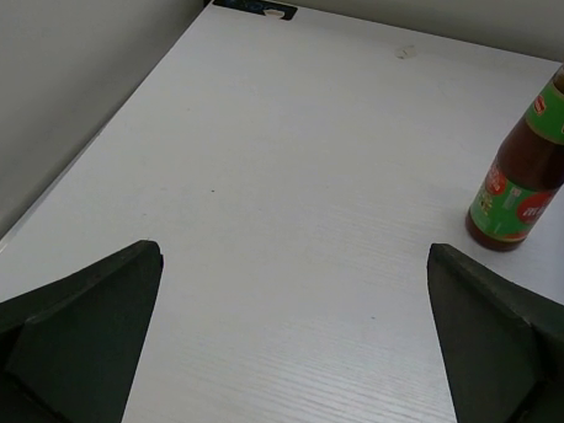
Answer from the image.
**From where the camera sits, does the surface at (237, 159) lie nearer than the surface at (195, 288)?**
nope

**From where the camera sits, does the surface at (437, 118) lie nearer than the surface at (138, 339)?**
nope

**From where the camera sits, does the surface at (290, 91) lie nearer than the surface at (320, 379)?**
nope

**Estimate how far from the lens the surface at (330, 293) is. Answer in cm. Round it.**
38 centimetres

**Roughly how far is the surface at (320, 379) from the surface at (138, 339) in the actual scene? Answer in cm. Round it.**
23 centimetres

